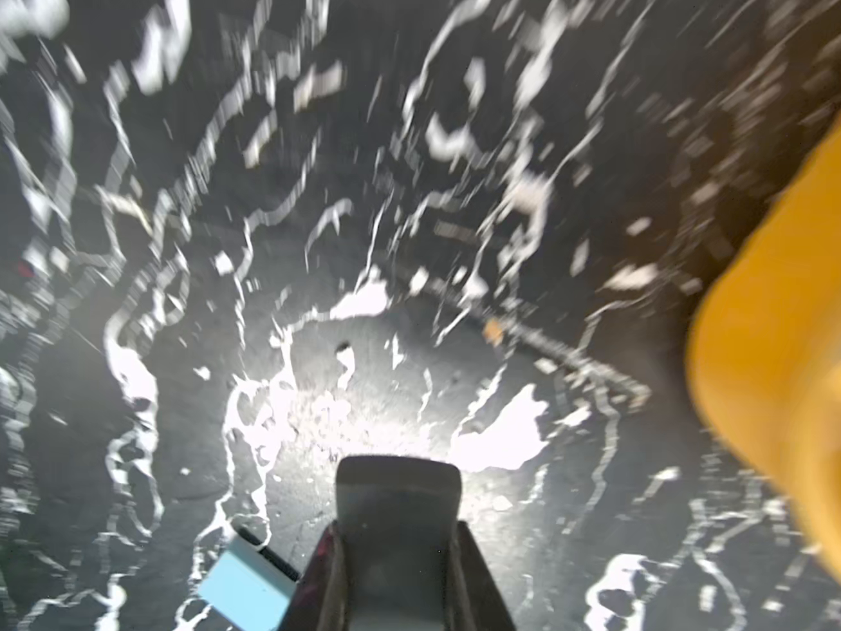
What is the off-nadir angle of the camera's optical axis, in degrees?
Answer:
11
